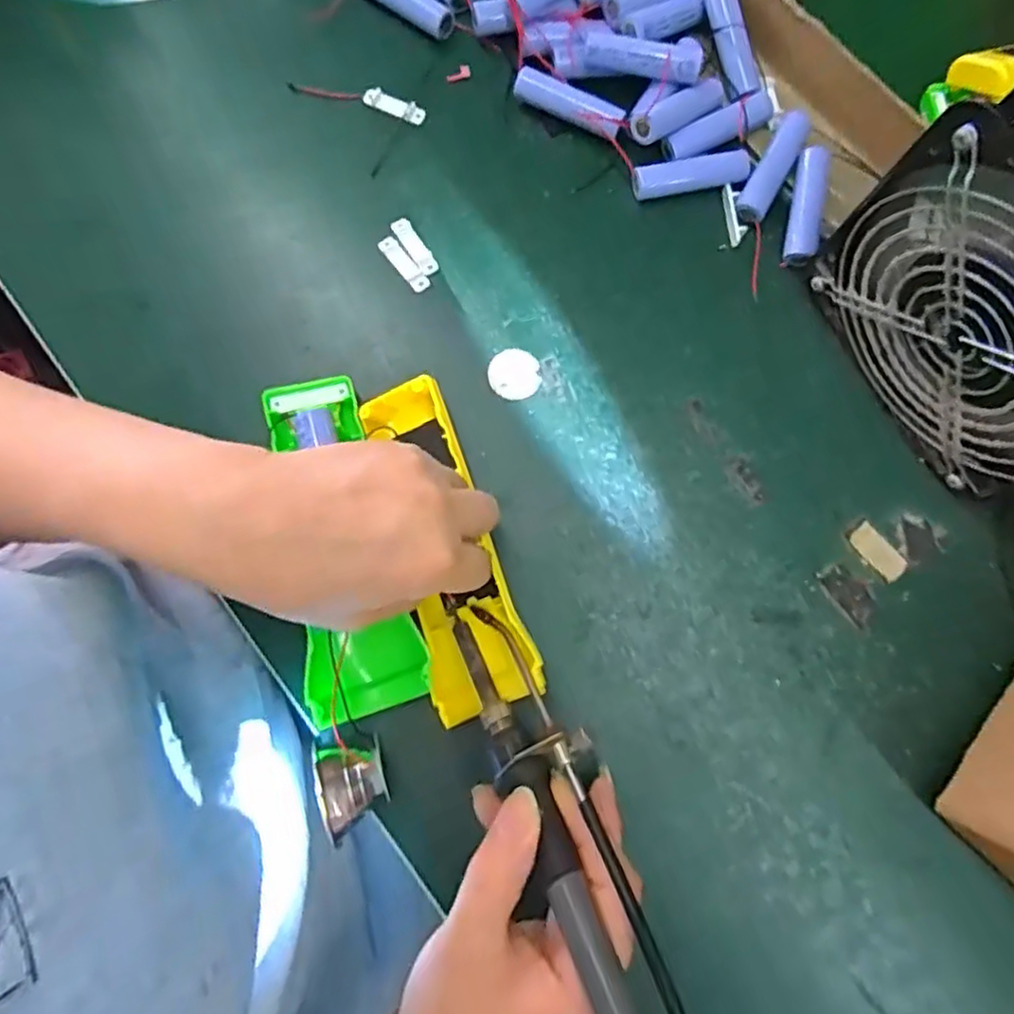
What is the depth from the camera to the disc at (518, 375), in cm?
35.8
